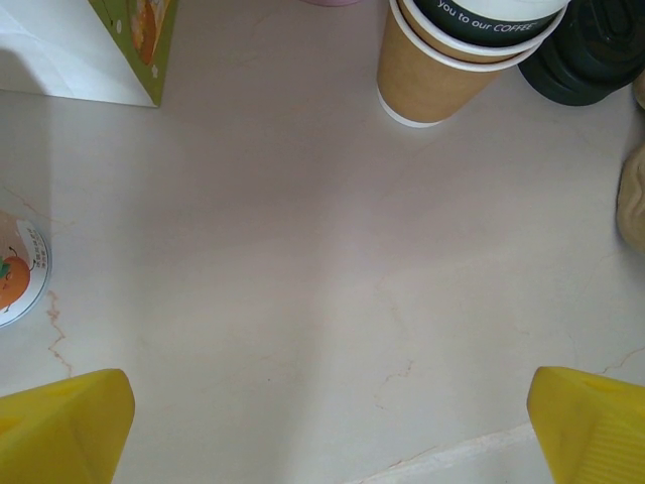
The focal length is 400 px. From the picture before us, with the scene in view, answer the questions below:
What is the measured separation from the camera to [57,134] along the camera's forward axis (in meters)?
0.262

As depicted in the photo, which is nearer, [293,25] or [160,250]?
[160,250]

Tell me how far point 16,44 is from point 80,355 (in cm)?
18.1

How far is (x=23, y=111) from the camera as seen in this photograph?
263mm

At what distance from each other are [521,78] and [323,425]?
0.291 m

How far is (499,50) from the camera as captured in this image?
18.5cm

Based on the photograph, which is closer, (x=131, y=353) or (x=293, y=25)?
(x=131, y=353)

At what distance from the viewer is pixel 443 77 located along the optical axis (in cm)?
21.2

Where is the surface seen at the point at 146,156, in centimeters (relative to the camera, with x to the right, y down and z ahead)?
(-11.9, -5.7, 26.6)

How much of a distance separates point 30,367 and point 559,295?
1.133 feet

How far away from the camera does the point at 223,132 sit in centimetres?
27.4

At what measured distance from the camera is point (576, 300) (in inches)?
10.83

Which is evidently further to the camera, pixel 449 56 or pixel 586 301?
pixel 586 301

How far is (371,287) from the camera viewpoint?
0.865ft

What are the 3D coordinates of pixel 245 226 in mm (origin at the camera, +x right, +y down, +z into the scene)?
(-52, -10, 263)

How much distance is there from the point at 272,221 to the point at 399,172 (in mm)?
96

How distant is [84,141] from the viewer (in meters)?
0.263
